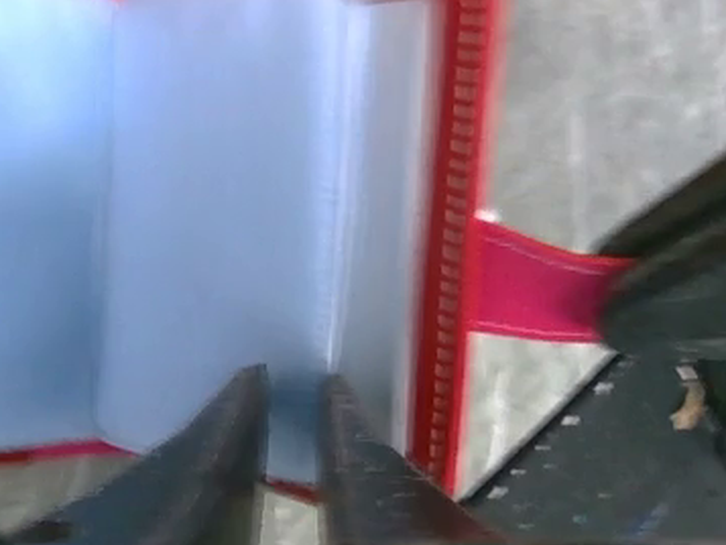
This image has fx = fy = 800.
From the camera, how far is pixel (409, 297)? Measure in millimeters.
136 millimeters
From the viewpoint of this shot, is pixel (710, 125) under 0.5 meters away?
yes
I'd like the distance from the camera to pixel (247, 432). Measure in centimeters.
11.6 centimeters
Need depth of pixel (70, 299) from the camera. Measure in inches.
6.3 inches
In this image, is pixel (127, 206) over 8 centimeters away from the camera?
yes
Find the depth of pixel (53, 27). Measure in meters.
0.155 meters
